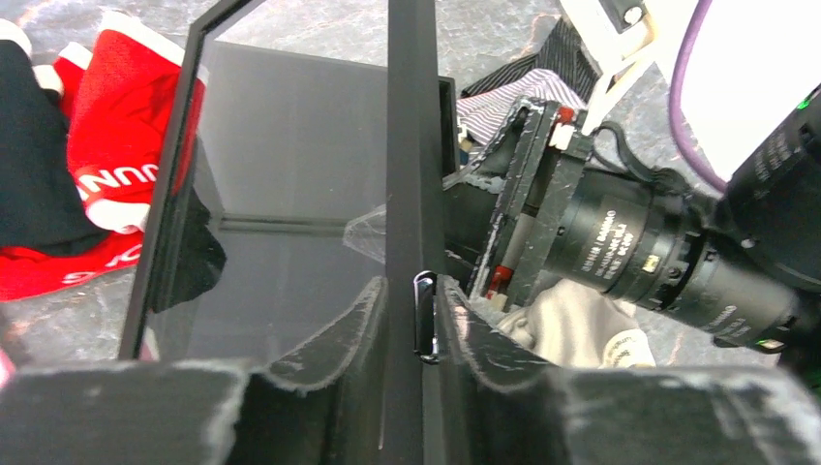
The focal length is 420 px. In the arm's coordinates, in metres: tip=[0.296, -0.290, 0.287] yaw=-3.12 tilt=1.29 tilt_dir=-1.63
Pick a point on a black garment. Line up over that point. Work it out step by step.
Black garment: at (46, 225)
Going straight down, the gripper lands at: (411, 286)
Offset right in the image ≈ -0.243 m
Offset up in the image ≈ 0.095 m
Image right, in the arm's axes = (cos(yaw), sin(yaw)) = (cos(-3.12), sin(-3.12)) = (-1.000, -0.022)
Image up, in the arm's axes = (-sin(yaw), cos(yaw)) = (0.022, -1.000)
Move = offset right × image right + offset up × image up = -0.243 × (-1.000, -0.022) + 0.095 × (0.022, -1.000) = (0.245, -0.090) m
Goal = tip + move = (0.296, -0.290) + (0.245, -0.090) = (0.541, -0.380) m
Length of the move = √(0.245² + (-0.090)²) = 0.261 m
Lined up to begin with (within 0.02 m)? 0.261 ≥ 0.02, so no
